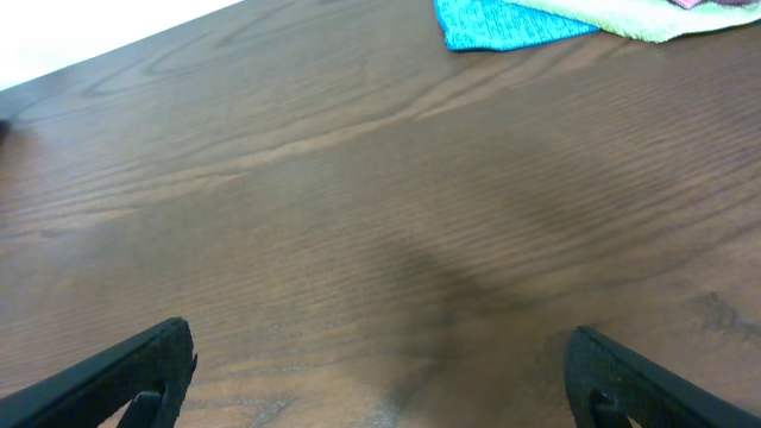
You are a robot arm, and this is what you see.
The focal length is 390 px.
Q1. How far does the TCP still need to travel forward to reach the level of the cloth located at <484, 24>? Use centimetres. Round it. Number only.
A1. 30

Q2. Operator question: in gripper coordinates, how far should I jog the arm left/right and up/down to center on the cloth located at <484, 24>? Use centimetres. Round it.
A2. right: 9 / up: 8

